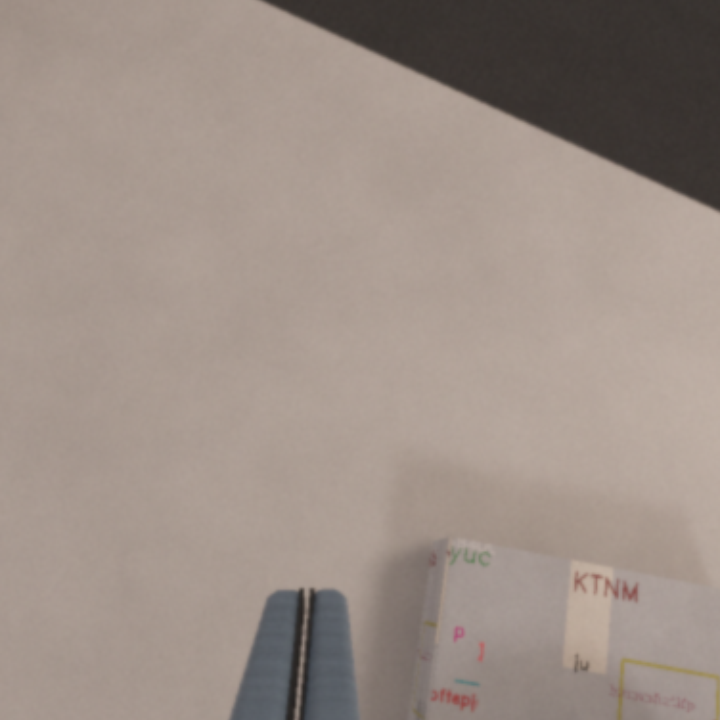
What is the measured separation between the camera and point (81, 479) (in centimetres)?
26.8

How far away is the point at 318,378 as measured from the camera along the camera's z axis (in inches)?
11.51

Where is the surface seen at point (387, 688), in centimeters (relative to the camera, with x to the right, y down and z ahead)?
(1.0, 12.2, 26.0)

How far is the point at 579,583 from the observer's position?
0.830 ft

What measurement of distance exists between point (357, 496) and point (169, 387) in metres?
0.086

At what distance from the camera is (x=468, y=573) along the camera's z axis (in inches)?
9.80

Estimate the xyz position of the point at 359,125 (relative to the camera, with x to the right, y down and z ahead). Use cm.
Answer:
(0.0, -10.8, 33.1)

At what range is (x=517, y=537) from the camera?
0.929ft

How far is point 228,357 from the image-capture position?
0.290 metres

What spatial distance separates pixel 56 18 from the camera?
32.8cm

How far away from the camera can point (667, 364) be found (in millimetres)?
314
